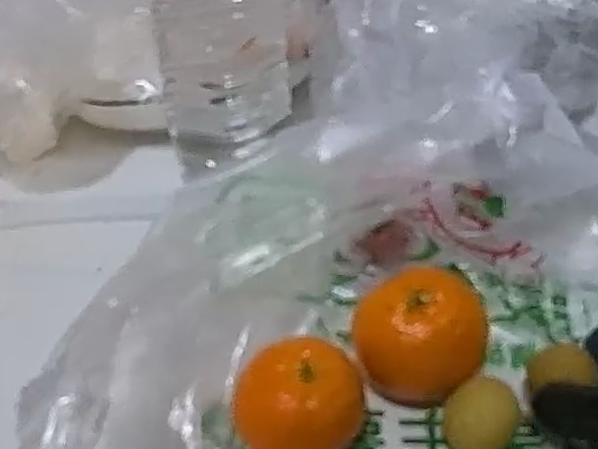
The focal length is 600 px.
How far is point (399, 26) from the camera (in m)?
0.21
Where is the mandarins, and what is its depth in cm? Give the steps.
Location: (299, 405)
Opposite edges: (230, 412), (364, 397)
Span in the image = sqrt((364 - 230)^2 + (412 - 397)^2) = 135 px
Physical span ≈ 3.9 cm
Distance = focal length * physical span / span in the image = 600 * 3.9 / 135 = 17.3 cm
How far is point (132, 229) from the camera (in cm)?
27.9
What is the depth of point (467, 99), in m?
0.20
